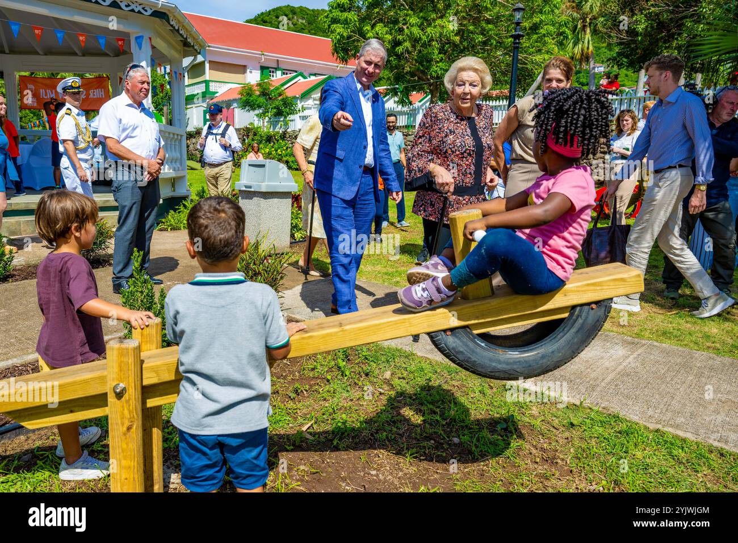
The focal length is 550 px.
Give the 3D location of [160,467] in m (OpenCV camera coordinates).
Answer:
(-0.90, 0.84, 2.36)

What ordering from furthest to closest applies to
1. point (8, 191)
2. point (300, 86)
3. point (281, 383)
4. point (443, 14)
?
point (300, 86) > point (443, 14) > point (8, 191) > point (281, 383)

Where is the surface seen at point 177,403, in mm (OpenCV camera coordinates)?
(-706, 488, 2020)

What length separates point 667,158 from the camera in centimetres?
498

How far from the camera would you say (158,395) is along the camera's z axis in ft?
7.10

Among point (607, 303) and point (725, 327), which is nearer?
point (607, 303)

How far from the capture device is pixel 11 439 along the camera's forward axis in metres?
2.99

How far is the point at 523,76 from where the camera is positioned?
25531 millimetres

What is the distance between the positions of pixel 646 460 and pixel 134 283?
3.41 metres

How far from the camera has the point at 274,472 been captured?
2.73 m

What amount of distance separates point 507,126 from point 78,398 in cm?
340

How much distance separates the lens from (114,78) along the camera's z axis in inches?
517

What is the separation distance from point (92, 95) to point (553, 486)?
15087 millimetres

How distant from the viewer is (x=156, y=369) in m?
2.07

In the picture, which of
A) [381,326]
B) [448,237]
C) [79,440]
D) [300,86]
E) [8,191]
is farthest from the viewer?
[300,86]

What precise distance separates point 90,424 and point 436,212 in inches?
112

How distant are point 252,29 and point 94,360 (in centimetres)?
4847

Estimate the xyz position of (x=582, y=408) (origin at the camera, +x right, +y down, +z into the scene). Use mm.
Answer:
(1310, 840, 3348)

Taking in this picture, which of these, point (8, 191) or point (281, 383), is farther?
point (8, 191)

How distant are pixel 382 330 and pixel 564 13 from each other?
36.8 m

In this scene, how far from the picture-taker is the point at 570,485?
2.68m

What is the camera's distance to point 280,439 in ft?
9.92

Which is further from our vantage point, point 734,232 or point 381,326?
point 734,232
